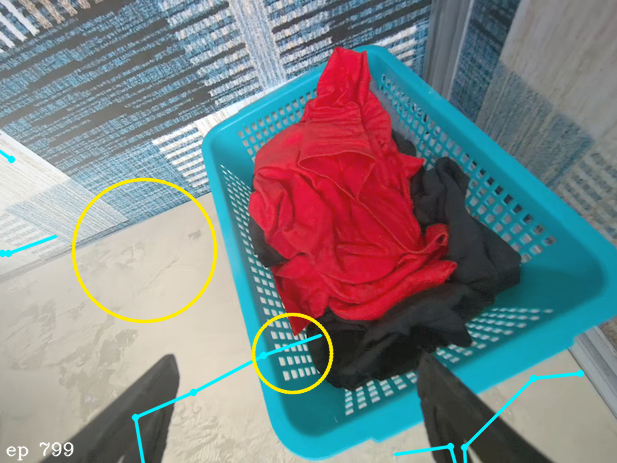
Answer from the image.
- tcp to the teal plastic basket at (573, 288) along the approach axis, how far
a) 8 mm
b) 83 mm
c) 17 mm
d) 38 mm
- b
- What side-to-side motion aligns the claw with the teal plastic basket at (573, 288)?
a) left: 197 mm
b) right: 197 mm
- b
